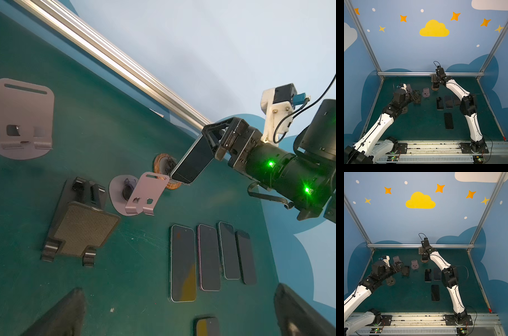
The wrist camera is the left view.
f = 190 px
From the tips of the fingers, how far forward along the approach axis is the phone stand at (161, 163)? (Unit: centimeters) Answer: ~37.7cm.
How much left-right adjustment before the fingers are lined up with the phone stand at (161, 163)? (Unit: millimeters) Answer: 39mm to the left.
